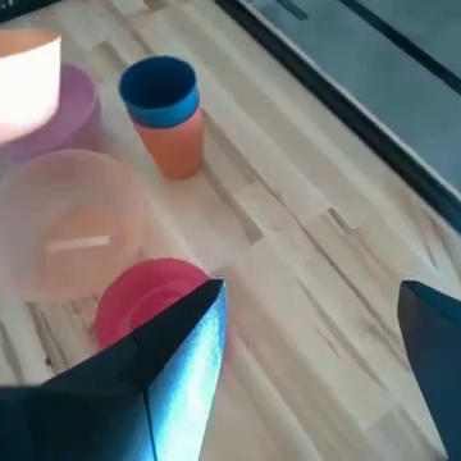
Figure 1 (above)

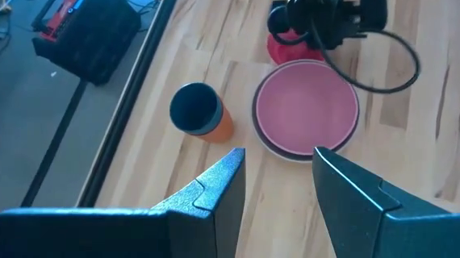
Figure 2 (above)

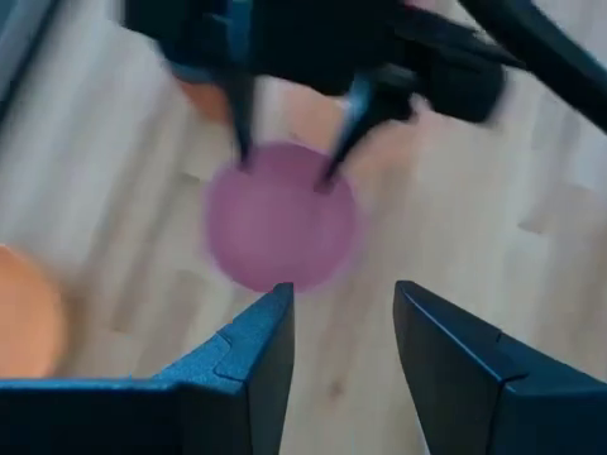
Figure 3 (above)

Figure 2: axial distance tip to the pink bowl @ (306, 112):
31 cm.
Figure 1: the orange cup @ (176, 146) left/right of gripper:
Left.
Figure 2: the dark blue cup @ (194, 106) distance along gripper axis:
32 cm.
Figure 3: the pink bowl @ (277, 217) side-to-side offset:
3 cm to the left.
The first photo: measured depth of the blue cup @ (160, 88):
45 cm.
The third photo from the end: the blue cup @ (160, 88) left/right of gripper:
Left.
